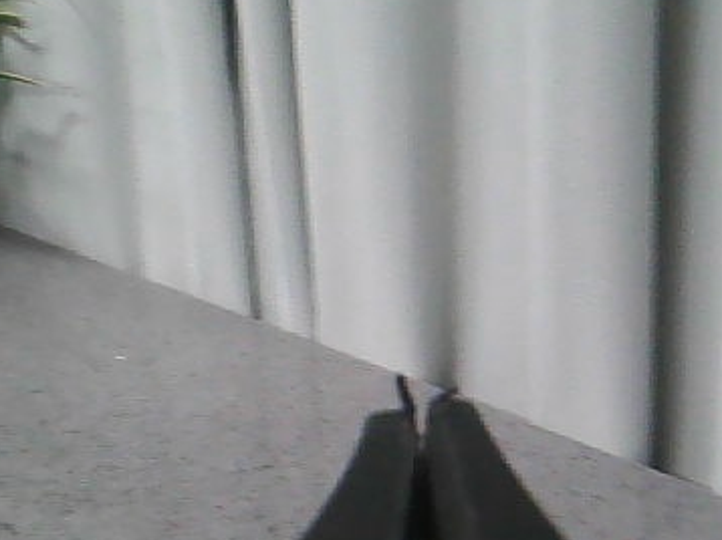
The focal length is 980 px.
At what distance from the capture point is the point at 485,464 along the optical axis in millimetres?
96

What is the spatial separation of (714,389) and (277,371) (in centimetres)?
30.1

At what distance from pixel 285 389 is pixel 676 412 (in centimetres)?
25.6

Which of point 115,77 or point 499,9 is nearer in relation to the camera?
point 499,9

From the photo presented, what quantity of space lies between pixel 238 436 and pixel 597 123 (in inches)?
11.43

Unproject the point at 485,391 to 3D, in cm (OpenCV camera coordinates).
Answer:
(8.3, 8.1, 66.0)

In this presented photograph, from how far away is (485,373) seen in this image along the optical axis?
657 millimetres

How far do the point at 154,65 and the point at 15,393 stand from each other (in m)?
0.273

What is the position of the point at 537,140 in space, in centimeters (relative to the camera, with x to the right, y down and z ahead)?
(9.6, -7.1, 53.0)

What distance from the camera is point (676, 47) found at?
1.672 ft

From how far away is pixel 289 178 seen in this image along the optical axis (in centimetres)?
70.6

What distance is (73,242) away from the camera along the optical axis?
37.40 inches

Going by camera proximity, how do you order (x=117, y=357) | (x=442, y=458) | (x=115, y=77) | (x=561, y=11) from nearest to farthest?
(x=442, y=458) → (x=561, y=11) → (x=117, y=357) → (x=115, y=77)

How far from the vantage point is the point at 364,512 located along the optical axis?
3.49 inches

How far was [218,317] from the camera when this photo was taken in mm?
790

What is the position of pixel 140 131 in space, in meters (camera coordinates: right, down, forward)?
(-0.184, -0.116, 0.835)

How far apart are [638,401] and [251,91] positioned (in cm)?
33.9

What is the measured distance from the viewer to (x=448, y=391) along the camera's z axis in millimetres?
672

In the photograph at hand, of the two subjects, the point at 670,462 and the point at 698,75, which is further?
the point at 670,462

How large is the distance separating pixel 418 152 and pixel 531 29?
0.143 m

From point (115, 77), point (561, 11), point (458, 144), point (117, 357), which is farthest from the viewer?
point (115, 77)

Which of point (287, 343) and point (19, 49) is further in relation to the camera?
point (19, 49)

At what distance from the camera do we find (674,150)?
0.521 metres
